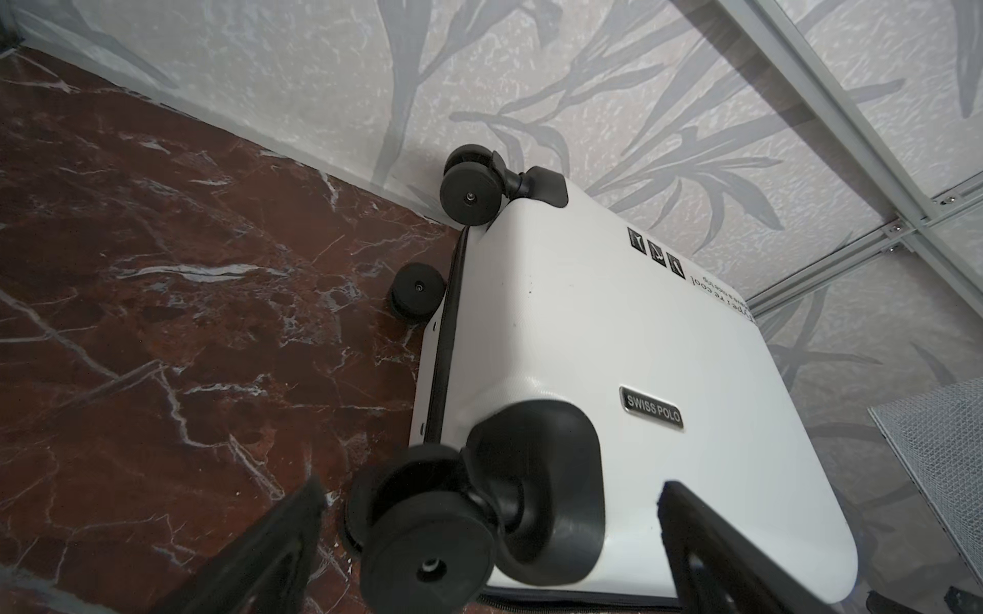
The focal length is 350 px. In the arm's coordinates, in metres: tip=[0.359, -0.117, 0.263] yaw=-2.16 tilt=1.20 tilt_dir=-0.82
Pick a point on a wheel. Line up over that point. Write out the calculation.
Wheel: pixel (418, 286)
Going straight down, the gripper lands at: (424, 528)
Gap right in the image ~ 0.030 m
Gap up in the image ~ 0.244 m
Image right, in the arm's axes = (cos(yaw), sin(yaw)) = (cos(-2.16), sin(-2.16)) = (-0.556, -0.831)
Image up, in the arm's axes = (-sin(yaw), cos(yaw)) = (0.831, -0.556)
Move = gap right * image right + gap up * image up = 0.030 * (-0.556, -0.831) + 0.244 * (0.831, -0.556) = (0.186, -0.161) m
Goal = tip + move = (0.359, -0.117) + (0.186, -0.161) = (0.545, -0.278) m
Length of the move = sqrt(0.186**2 + (-0.161)**2) = 0.246 m
Lined up before the move (within 0.02 m)? 0.246 >= 0.02, so no
